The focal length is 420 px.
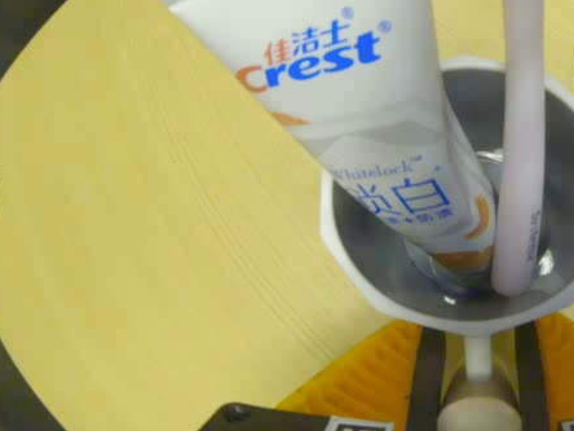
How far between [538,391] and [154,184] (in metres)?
0.254

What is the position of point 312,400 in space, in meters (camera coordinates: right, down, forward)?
(0.001, 0.054, 0.099)

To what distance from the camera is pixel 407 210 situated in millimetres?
95

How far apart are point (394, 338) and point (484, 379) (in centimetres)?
3.1

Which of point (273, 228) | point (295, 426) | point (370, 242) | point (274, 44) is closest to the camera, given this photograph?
point (274, 44)

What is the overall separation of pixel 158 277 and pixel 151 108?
129mm

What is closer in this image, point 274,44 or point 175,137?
point 274,44

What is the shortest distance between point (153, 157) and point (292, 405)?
0.730ft

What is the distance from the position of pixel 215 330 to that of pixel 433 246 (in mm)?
177

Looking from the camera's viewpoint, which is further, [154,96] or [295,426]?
[154,96]

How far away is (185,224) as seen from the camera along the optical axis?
25.9cm

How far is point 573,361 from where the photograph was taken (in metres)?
0.086

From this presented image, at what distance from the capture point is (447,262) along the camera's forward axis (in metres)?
0.122

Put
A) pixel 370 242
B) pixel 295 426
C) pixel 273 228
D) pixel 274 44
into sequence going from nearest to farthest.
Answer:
pixel 274 44, pixel 295 426, pixel 370 242, pixel 273 228

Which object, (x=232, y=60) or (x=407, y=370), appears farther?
(x=407, y=370)

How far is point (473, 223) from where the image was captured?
10.2cm

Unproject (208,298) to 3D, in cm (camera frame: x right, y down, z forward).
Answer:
(-5.2, 5.7, 24.9)

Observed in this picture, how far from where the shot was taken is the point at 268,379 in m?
0.228

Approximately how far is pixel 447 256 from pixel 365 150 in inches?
2.29

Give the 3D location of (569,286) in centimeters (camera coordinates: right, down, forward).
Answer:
(6.8, 2.4, 8.5)

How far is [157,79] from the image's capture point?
28.7 cm

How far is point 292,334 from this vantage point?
220 mm

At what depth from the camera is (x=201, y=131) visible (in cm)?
26.0
